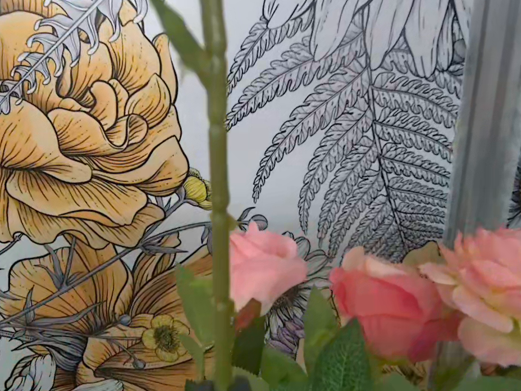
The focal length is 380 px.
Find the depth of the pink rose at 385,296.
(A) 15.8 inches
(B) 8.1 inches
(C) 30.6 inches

(B) 8.1 inches

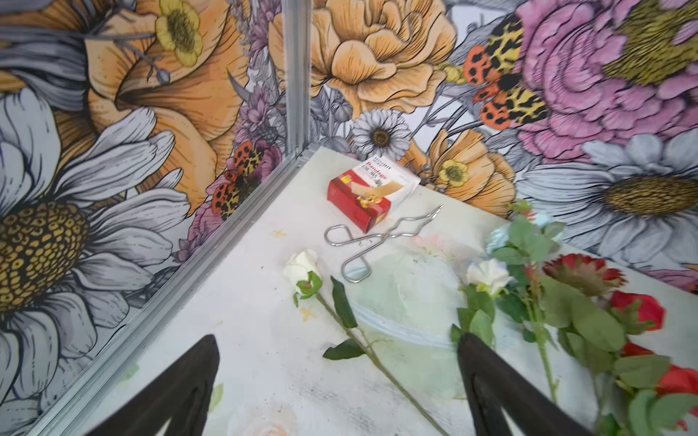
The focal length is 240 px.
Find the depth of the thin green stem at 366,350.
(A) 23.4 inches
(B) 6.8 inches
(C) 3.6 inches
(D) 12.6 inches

(D) 12.6 inches

